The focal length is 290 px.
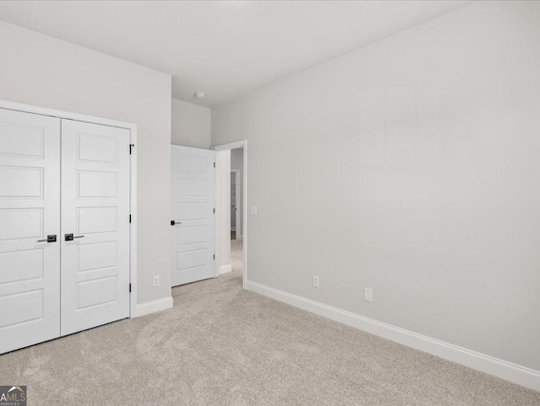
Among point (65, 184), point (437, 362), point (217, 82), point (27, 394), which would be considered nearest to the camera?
point (27, 394)

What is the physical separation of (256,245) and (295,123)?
178 cm

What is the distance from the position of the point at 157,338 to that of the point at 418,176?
2.86 metres

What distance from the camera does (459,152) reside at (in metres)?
2.35

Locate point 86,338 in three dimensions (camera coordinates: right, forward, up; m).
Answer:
(-1.75, 2.75, -1.29)

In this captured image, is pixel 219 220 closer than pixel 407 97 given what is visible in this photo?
No

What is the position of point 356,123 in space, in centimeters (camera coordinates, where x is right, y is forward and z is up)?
(90, 303, 83)

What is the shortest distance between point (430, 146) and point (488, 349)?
5.45 feet

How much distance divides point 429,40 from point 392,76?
386mm

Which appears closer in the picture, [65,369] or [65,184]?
[65,369]

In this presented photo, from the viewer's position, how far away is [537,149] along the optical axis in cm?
203

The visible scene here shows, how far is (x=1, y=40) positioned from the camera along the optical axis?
2504 millimetres

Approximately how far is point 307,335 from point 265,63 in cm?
298

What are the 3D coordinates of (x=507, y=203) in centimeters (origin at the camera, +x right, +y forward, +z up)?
(176, 215, -1)

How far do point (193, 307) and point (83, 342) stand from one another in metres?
1.18

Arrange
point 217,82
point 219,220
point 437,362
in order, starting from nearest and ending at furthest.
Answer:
point 437,362
point 217,82
point 219,220

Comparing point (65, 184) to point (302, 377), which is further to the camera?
point (65, 184)

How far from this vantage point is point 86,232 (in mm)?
2960

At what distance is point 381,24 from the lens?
8.43 ft

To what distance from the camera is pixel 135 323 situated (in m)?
3.10

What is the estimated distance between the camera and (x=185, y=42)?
2.88 m

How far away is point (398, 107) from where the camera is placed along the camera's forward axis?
2701 millimetres

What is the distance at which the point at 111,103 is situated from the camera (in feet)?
10.3
